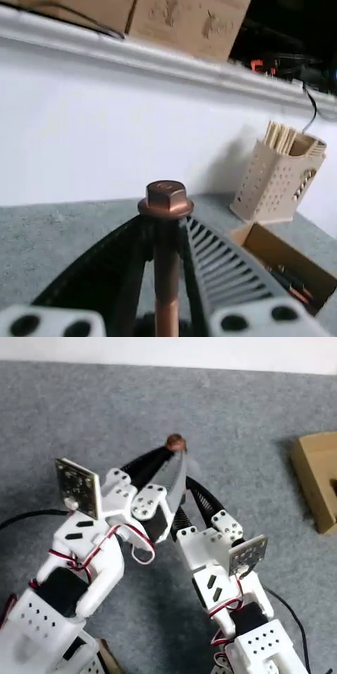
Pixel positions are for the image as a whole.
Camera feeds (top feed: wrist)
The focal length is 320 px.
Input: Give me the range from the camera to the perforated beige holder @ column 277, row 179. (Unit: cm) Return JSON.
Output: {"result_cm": 57.6}
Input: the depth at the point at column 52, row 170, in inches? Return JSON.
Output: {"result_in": 18.5}
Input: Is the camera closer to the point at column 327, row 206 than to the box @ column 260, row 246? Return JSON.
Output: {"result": false}
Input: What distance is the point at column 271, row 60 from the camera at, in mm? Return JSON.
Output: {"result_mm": 625}
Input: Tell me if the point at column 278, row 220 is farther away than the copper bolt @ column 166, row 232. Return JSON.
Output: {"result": true}
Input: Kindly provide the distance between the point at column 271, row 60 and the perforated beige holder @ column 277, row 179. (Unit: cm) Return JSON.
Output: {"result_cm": 24.0}
